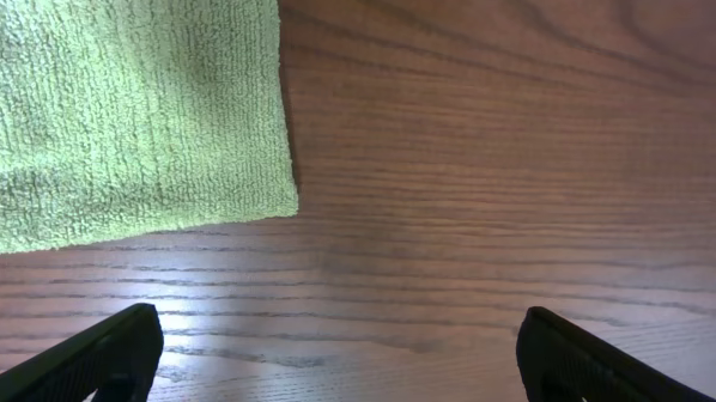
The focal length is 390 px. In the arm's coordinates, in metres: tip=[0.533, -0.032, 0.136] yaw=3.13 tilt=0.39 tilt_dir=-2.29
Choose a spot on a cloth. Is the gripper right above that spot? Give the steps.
Cloth: at (119, 133)
Spot straight below the gripper: (276, 214)
Gap right in the picture ≈ -0.073 m
Gap up in the picture ≈ 0.044 m
Picture right, in the arm's axes = (cos(yaw), sin(yaw)) = (cos(3.13), sin(3.13)) = (-1.000, 0.012)
Picture up, in the arm's axes = (-sin(yaw), cos(yaw)) = (-0.012, -1.000)
Move = gap right × picture right + gap up × picture up = -0.073 × (-1.000, 0.012) + 0.044 × (-0.012, -1.000) = (0.072, -0.045) m
Goal = tip + move = (0.533, -0.032) + (0.072, -0.045) = (0.605, -0.077) m
Length of the move = √(0.072² + (-0.045)²) = 0.085 m
Lined up (within 0.02 m)? 0.085 ≥ 0.02, so no
